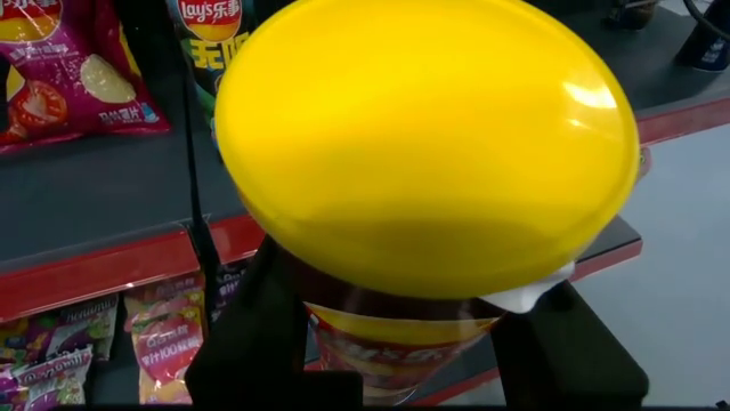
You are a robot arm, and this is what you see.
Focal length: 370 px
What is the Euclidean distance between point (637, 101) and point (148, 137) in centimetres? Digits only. 60.6
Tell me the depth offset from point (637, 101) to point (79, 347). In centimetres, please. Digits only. 17.0
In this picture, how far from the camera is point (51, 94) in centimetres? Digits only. 37.3
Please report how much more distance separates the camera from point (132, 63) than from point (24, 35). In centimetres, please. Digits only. 6.3
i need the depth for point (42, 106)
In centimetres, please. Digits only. 37.5
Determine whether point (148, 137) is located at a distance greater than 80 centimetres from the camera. nope
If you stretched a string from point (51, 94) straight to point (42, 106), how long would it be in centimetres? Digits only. 1.7
